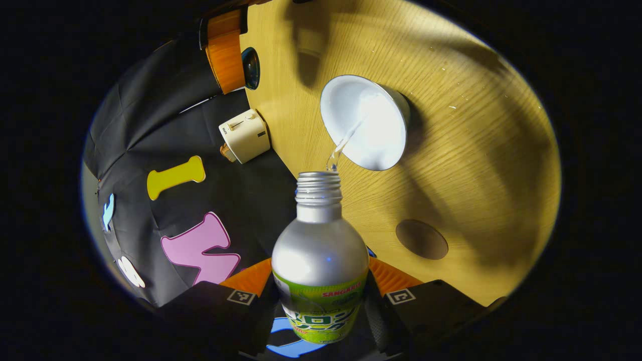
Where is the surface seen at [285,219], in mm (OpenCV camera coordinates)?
(-127, 148, 557)

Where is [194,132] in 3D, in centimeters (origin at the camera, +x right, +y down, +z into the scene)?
(-65.4, -30.1, 59.7)

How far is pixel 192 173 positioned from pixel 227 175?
0.18m

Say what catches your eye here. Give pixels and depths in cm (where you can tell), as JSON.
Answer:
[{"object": "teacup", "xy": [366, 124], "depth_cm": 12.3}, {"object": "cream toaster", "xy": [245, 135], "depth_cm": 54.6}, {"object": "water bottle", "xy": [320, 260]}, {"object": "wooden table", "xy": [476, 150]}, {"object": "round coaster", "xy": [421, 239]}]

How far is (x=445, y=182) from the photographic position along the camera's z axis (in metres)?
0.12

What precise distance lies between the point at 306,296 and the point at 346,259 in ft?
0.12

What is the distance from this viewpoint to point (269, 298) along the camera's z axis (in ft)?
0.23

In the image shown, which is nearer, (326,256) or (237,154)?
(326,256)

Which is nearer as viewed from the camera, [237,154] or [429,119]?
[429,119]

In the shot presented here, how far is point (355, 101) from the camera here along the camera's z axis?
0.371ft

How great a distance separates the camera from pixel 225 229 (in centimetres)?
46.9

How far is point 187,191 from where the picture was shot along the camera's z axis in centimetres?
49.1

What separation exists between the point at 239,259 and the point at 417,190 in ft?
1.75

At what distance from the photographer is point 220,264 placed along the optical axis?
385mm

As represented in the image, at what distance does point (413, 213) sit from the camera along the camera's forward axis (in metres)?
0.19

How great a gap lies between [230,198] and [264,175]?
0.18m

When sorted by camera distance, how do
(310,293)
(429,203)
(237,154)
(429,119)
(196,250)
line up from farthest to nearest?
(237,154) → (196,250) → (429,203) → (429,119) → (310,293)

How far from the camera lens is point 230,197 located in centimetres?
54.6
